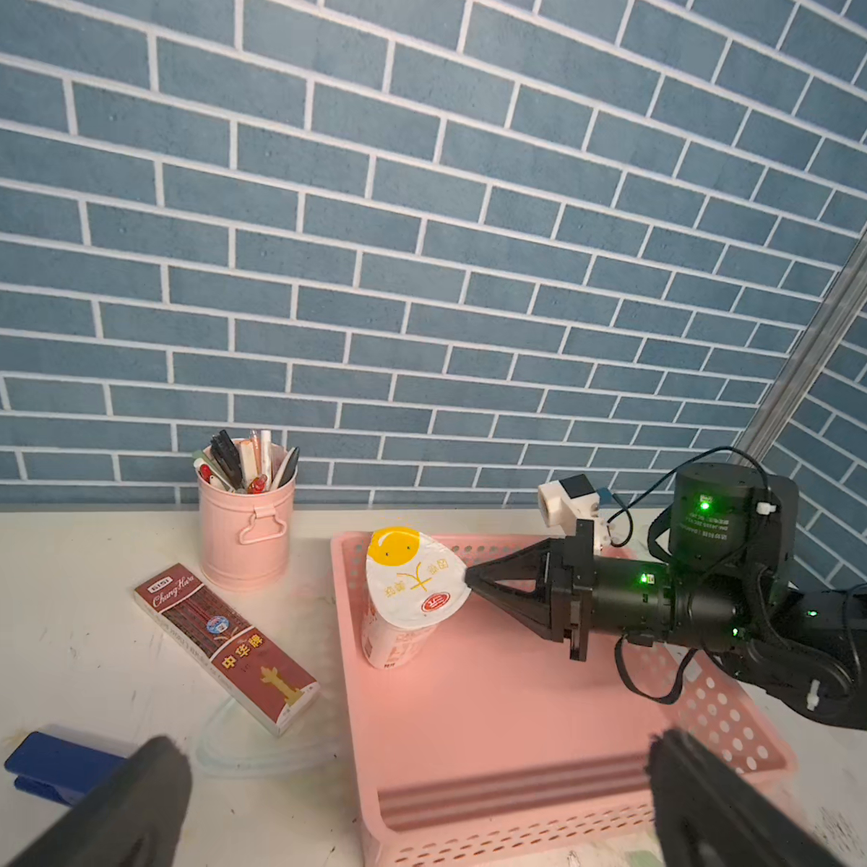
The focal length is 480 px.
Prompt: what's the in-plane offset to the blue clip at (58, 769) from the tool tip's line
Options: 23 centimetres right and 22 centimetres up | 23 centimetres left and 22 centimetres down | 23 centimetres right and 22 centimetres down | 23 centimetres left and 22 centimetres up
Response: 23 centimetres left and 22 centimetres down

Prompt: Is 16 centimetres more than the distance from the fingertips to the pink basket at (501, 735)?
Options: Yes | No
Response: No

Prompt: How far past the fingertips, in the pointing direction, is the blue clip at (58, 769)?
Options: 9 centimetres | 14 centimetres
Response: 14 centimetres

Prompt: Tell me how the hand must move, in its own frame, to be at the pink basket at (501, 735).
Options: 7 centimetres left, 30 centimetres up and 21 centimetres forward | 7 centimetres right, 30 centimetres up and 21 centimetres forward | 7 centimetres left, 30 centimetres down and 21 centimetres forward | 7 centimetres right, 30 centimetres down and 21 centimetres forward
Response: 7 centimetres right, 30 centimetres down and 21 centimetres forward

